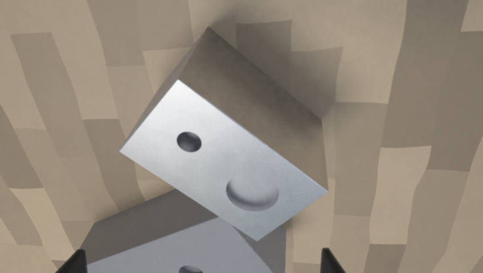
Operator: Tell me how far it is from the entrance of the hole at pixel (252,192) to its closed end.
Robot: 6mm
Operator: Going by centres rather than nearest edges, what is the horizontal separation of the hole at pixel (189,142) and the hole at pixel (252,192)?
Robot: 49mm
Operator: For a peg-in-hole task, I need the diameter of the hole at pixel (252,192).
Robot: 32mm
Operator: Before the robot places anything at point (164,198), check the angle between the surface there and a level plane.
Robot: 90 degrees
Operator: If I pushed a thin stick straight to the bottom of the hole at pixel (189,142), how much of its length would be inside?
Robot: 12mm
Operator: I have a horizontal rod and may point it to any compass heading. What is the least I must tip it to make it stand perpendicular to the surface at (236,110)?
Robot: 0 degrees
